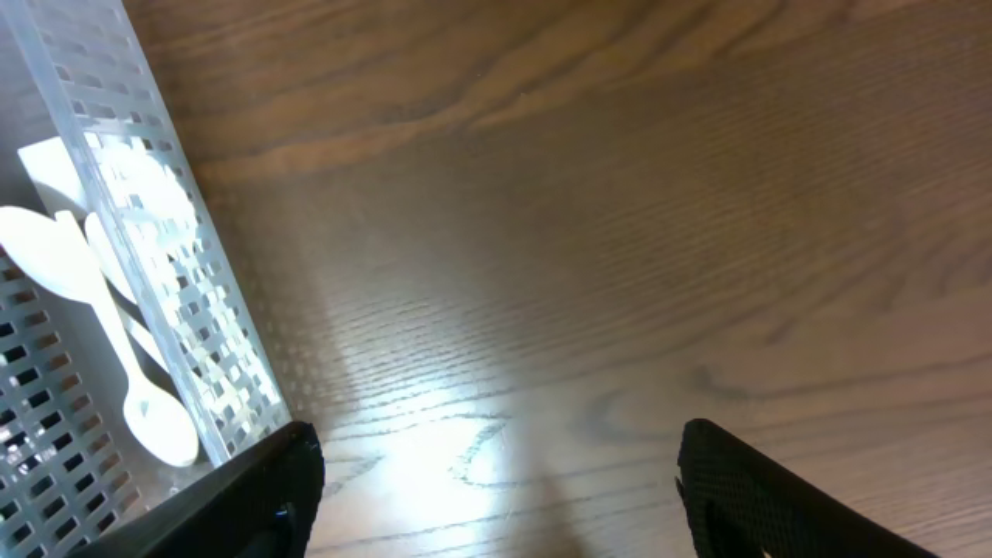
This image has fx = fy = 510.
Would moving the gripper 80 millimetres in its pointing direction leave it still before the spoon seen at [42, 242]? yep
In the left-right direction, how far is the spoon seen at [42, 242] from the fingers, in mm? left: 244
